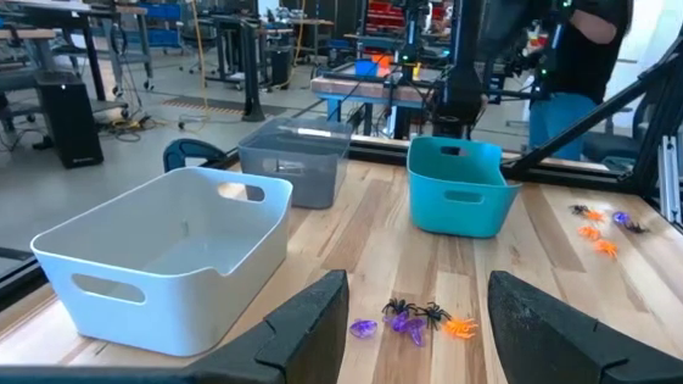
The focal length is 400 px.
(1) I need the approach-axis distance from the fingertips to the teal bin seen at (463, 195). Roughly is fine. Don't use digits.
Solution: thirty-seven centimetres
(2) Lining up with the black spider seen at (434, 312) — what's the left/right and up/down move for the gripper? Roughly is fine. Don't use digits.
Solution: three centimetres right, fifteen centimetres down
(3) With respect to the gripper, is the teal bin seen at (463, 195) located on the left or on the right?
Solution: right
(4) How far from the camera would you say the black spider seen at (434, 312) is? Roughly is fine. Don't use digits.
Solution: thirty-seven centimetres
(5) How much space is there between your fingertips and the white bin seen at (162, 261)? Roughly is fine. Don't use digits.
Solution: thirty-nine centimetres
